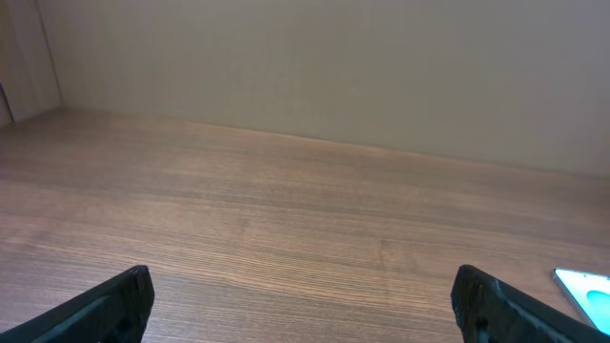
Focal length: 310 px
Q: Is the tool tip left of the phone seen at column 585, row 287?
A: Yes.
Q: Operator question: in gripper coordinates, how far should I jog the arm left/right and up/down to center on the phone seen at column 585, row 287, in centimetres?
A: 31.1 cm to the right, then 19.1 cm down.
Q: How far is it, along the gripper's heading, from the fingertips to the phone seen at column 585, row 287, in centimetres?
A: About 17.8 cm.
